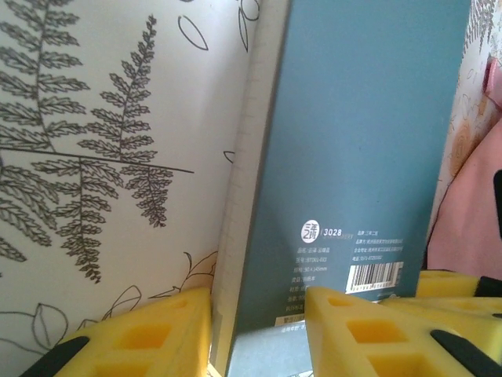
How far is the teal book located at (353, 78) displaced sideways from the gripper fingers (cm)? Positive means right.
2.8

Forward gap along the gripper's axis between gripper tips and the teal book located at (353, 78) (cm)?
2.6

For the gripper to line up with the teal book located at (353, 78), what vertical move in the gripper's own frame is needed (cm)? Use signs: + is up.
6.2

